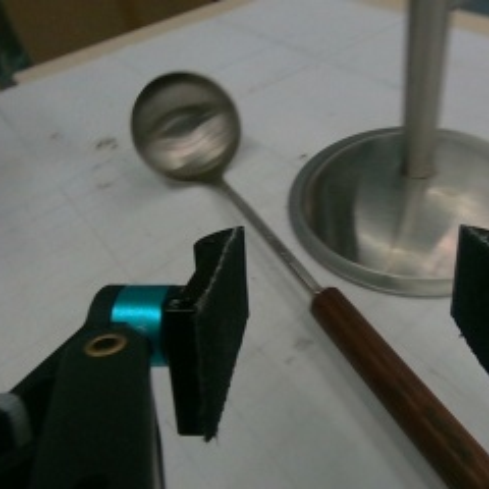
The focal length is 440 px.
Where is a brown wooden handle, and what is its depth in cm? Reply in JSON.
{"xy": [465, 467], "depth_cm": 14.3}
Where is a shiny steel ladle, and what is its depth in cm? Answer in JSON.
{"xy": [184, 113], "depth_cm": 27.9}
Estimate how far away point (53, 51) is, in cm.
170.2
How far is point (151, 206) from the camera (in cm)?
27.9
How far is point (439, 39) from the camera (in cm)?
19.2
